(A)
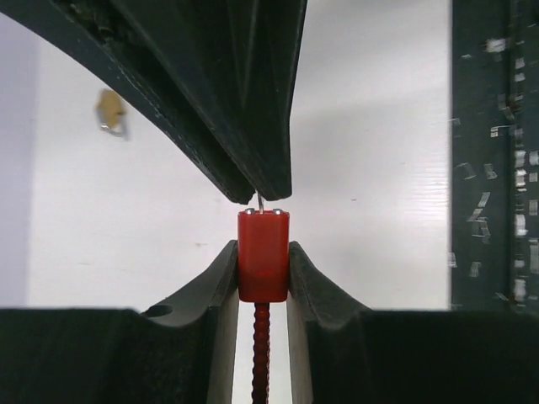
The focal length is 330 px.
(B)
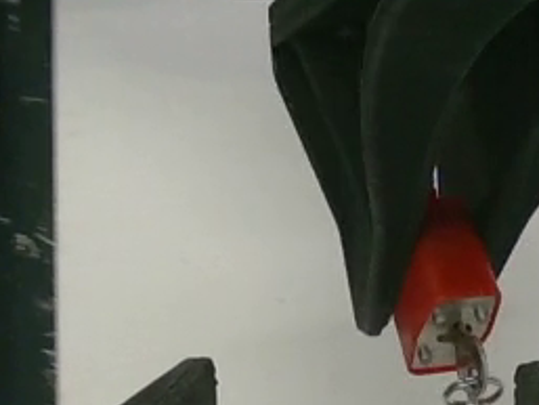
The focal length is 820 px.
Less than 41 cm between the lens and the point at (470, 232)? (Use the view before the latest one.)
Yep.
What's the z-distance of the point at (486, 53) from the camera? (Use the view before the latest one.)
About 26.5 cm.
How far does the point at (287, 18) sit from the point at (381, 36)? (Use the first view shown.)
22.8 cm or so.
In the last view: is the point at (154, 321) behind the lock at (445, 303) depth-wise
Yep.
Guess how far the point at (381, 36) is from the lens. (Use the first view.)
It's about 29.3 cm away.
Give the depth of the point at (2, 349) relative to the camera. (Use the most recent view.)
About 42.9 cm from the camera.
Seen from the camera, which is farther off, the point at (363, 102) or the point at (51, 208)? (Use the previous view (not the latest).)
The point at (51, 208) is the farther one.
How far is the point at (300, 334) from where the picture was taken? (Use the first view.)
8.3 cm from the camera.
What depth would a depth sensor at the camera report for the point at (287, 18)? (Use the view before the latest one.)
Maybe 10.7 cm.
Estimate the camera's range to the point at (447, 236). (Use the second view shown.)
Depth: 18.7 cm.
